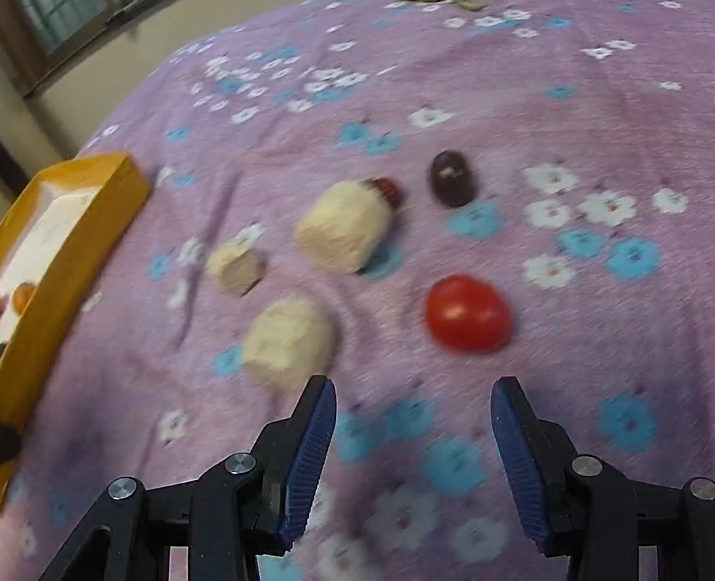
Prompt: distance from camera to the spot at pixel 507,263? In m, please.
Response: 0.169

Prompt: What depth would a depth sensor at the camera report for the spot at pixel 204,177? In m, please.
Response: 0.290

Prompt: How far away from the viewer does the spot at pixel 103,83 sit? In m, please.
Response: 1.351

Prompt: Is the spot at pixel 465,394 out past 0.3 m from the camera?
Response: Nope.

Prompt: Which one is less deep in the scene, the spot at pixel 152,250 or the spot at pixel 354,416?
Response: spot at pixel 354,416

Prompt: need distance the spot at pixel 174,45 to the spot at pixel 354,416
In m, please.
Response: 1.565

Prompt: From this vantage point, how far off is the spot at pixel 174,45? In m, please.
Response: 1.202

